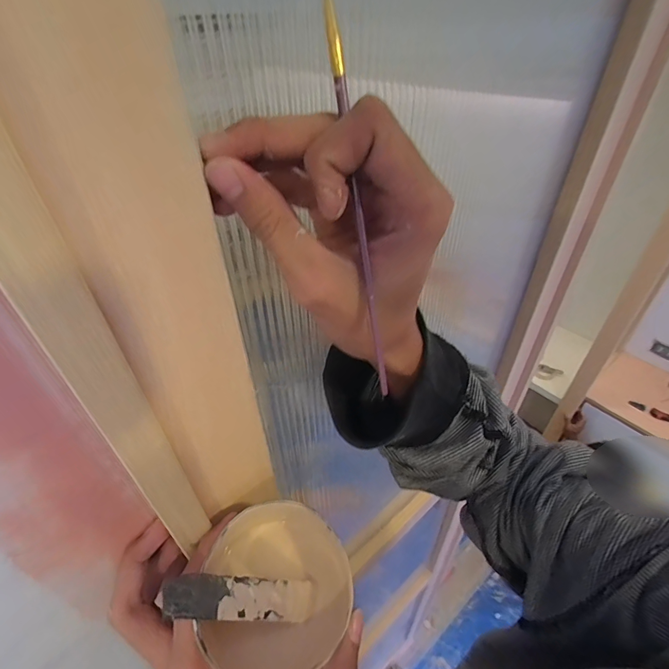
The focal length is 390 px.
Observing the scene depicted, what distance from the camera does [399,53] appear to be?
78.9 centimetres

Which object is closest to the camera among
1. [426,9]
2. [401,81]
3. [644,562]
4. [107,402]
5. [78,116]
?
[78,116]

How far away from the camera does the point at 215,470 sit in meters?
0.235

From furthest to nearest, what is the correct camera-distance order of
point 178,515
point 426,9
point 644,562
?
point 426,9, point 644,562, point 178,515

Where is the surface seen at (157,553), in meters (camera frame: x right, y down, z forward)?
(-0.112, 0.139, 0.244)

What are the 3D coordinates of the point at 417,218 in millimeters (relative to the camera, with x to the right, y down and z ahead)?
(32, -44, 147)

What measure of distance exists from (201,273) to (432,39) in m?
0.770

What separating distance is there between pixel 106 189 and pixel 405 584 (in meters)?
2.118

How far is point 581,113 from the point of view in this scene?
1.266 feet

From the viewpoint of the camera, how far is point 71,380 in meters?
0.135

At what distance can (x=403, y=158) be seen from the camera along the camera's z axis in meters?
0.135

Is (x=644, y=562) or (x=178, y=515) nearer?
(x=178, y=515)

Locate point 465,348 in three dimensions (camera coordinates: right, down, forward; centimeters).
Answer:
(20.4, 2.2, 59.9)

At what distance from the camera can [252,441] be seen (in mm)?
245

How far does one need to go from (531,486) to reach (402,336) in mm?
202

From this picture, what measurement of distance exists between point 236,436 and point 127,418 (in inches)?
3.26

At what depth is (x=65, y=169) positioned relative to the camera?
4.49 inches

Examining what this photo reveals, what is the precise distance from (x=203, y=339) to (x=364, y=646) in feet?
6.836

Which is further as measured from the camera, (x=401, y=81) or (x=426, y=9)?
(x=401, y=81)

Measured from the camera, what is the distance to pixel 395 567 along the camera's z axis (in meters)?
1.915

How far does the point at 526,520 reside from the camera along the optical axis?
12.01 inches

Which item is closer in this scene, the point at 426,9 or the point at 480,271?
the point at 480,271

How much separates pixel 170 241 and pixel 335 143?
0.232 feet
